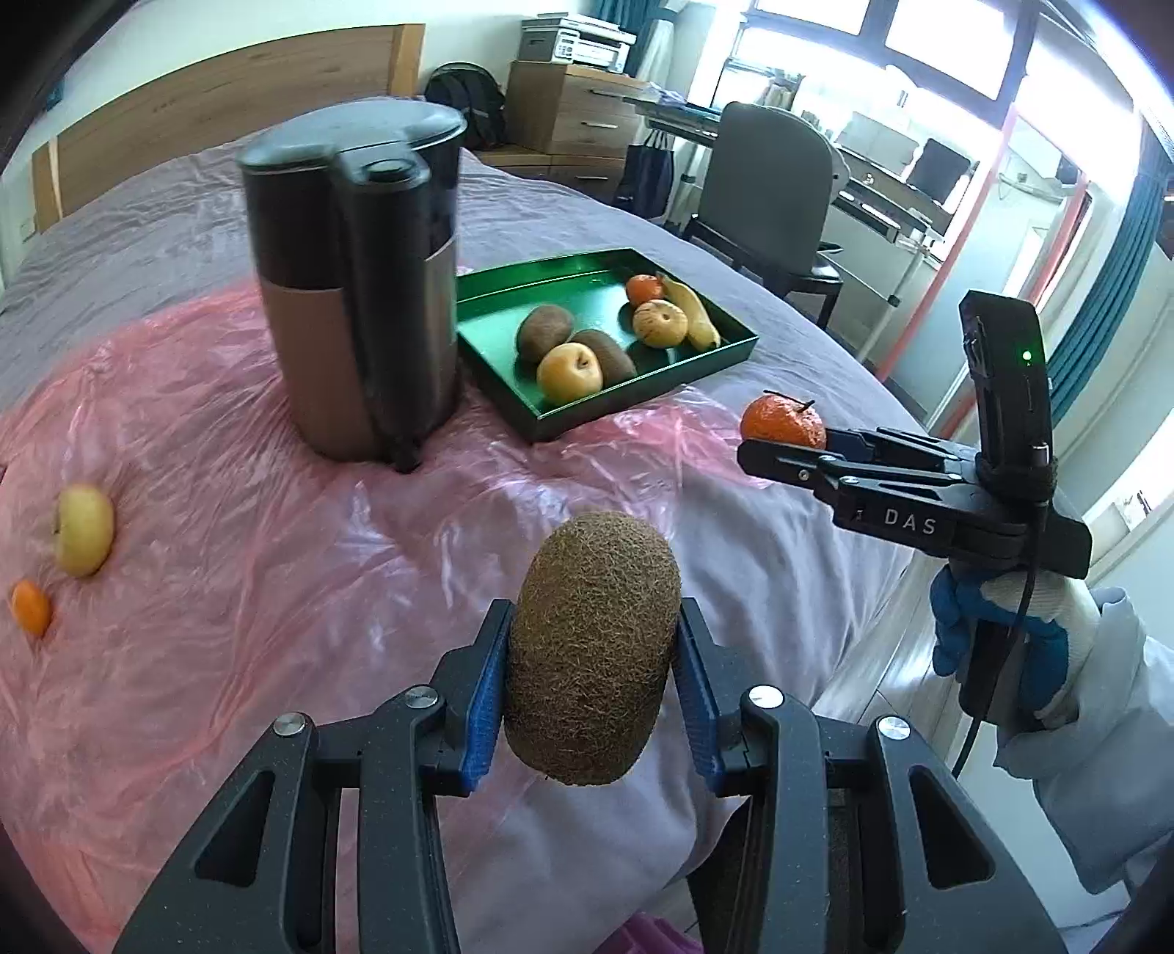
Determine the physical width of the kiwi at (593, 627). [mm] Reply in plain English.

The kiwi at (593, 627) has a width of 37 millimeters.

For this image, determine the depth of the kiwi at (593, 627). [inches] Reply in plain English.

The kiwi at (593, 627) lies at roughly 3.7 inches from the camera.

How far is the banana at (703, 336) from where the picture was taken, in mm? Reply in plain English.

The z-distance from the camera to the banana at (703, 336) is 424 millimeters.

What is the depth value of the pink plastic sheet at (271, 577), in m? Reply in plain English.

The distance from the camera to the pink plastic sheet at (271, 577) is 0.221 meters.

